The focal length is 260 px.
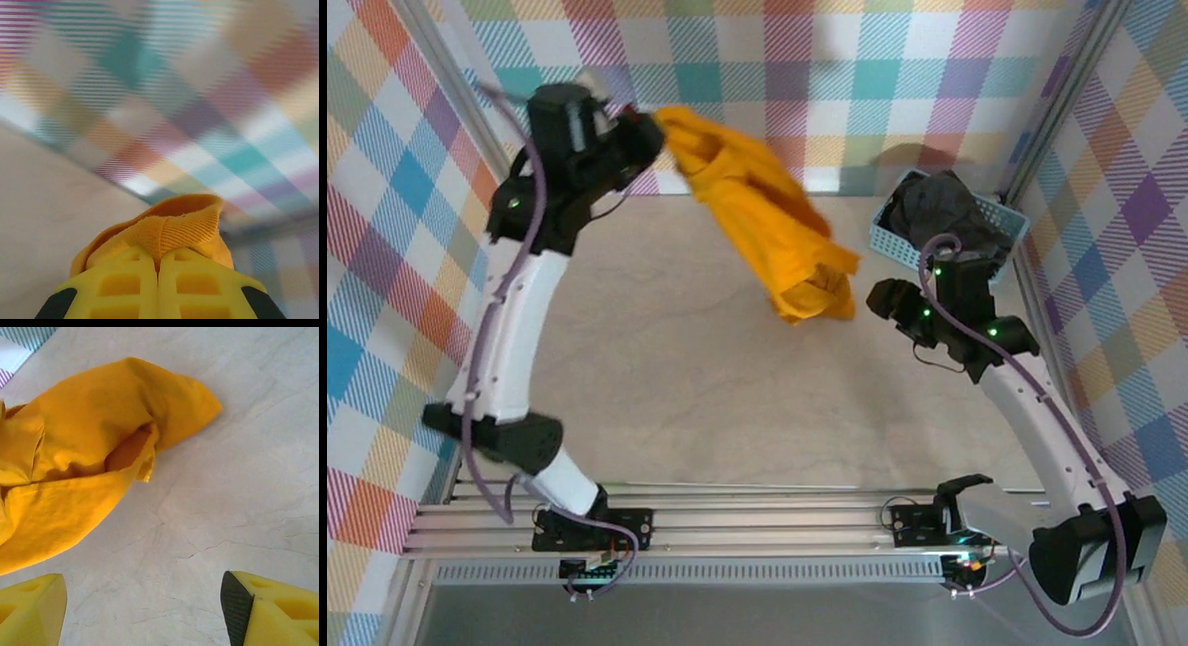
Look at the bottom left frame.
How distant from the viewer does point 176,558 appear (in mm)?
319

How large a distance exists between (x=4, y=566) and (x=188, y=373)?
291mm

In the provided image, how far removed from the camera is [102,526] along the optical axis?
393 millimetres

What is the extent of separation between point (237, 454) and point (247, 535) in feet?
0.283

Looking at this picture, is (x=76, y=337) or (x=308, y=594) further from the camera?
(x=76, y=337)

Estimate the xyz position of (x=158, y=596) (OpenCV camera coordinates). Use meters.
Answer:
(-0.002, 0.139, 0.329)

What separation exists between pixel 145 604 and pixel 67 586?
0.165 m

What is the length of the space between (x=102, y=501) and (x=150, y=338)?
10.72 inches

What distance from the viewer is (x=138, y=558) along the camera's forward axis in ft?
1.152

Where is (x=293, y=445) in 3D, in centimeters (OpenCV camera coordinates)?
(12.8, -3.9, 25.9)

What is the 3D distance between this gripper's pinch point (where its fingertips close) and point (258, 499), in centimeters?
21.0

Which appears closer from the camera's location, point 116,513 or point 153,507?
point 153,507

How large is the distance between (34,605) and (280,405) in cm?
27.7

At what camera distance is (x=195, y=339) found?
32.7cm

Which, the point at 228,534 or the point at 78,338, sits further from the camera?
the point at 78,338

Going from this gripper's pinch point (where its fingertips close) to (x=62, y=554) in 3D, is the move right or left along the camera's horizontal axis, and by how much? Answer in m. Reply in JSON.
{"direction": "left", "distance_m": 0.163}

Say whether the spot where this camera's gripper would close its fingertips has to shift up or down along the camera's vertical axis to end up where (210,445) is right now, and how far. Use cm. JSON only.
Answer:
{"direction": "up", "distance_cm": 8.2}

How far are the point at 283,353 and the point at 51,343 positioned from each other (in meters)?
0.451

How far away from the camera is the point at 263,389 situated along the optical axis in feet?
0.912

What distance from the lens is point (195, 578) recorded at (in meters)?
0.304

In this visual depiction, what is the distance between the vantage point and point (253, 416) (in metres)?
0.281

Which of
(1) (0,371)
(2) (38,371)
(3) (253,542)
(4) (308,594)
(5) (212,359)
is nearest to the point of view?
(4) (308,594)

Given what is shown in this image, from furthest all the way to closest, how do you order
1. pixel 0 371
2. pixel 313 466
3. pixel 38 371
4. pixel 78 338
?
1. pixel 0 371
2. pixel 38 371
3. pixel 78 338
4. pixel 313 466

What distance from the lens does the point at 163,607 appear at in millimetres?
324

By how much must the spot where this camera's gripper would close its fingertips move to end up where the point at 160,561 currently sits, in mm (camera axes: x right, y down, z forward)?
(6, 61, 240)

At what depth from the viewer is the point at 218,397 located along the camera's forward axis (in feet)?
0.998

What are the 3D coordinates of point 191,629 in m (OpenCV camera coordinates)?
(0.037, 0.165, 0.302)
